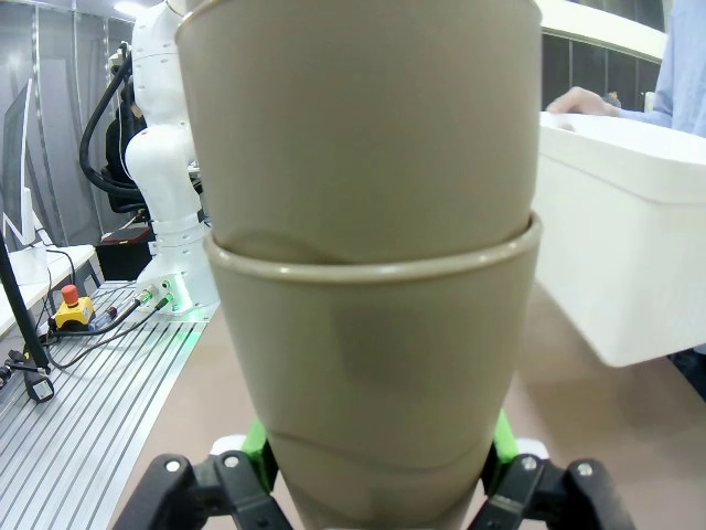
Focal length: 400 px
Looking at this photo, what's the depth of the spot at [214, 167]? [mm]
Approx. 62 mm
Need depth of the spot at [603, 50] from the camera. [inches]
Approx. 152.9 in
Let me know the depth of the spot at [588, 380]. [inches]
Approx. 14.7 in
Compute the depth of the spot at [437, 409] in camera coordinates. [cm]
Approx. 7.3 cm
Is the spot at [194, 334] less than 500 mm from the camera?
Nope
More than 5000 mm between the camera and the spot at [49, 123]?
Nope
